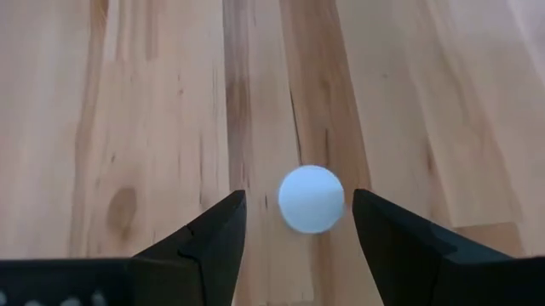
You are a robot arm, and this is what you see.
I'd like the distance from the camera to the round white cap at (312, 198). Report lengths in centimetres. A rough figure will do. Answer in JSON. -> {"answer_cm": 11}
